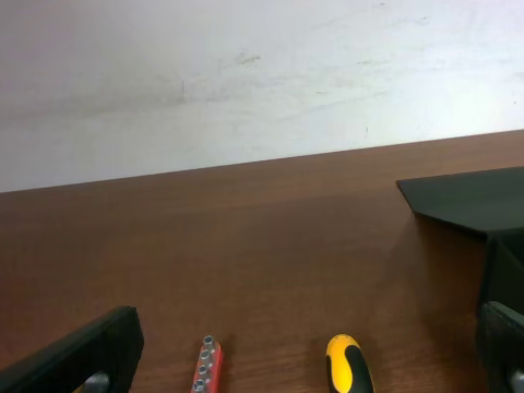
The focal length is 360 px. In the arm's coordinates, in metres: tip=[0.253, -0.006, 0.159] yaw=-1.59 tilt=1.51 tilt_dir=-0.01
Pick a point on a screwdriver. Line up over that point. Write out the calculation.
Screwdriver: pixel (347, 366)
Spot straight below the gripper: below the image
Error right in the image: about 0.012 m
Error up in the image: about 0.086 m
Image right, in the arm's axes = (cos(yaw), sin(yaw)) = (cos(-1.59), sin(-1.59)) = (-0.019, -1.000)
Image up, in the arm's axes = (-sin(yaw), cos(yaw)) = (1.000, -0.019)
Move = error right * image right + error up * image up = 0.012 * (-0.019, -1.000) + 0.086 * (1.000, -0.019) = (0.086, -0.014) m
Goal = tip + move = (0.253, -0.006) + (0.086, -0.014) = (0.339, -0.020) m
Distance to move = sqrt(0.086^2 + (-0.014)^2) = 0.087 m
Lined up to begin with (within 0.02 m)? 0.087 >= 0.02, so no
